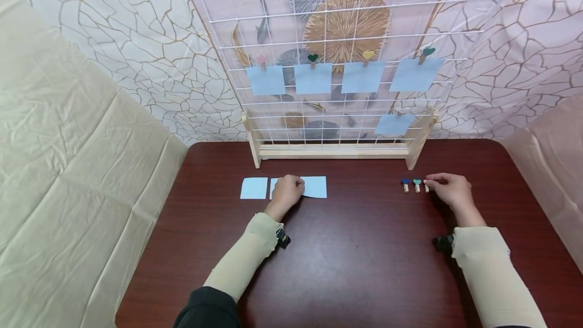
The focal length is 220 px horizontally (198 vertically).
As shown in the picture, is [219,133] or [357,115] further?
[219,133]

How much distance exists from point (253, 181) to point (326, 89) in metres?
0.36

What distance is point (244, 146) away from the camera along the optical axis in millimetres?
765

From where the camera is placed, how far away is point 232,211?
62.7 cm

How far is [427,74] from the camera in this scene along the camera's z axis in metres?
0.42

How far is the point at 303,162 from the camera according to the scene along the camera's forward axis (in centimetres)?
70.0

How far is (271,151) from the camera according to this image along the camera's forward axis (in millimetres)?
703

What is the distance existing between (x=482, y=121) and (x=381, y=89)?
316 millimetres

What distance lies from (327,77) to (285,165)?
0.33 metres

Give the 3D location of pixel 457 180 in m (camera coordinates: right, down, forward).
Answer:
(0.402, 0.045, 0.519)

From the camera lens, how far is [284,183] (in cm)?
55.9

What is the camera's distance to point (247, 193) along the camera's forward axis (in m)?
0.65

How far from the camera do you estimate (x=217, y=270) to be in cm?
42.8

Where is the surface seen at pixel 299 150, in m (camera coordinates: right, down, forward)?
(0.040, -0.045, 0.688)

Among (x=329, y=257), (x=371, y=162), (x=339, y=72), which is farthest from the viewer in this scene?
(x=371, y=162)

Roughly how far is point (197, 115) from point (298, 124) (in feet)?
0.97

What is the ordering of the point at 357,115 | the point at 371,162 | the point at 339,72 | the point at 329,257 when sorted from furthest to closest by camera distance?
1. the point at 371,162
2. the point at 357,115
3. the point at 329,257
4. the point at 339,72

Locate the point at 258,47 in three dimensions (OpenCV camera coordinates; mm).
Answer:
(-56, -252, 431)

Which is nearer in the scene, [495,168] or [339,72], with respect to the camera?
[339,72]

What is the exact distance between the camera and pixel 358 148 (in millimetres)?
658

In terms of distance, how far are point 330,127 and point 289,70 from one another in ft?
0.78

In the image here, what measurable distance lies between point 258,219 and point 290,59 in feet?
1.26
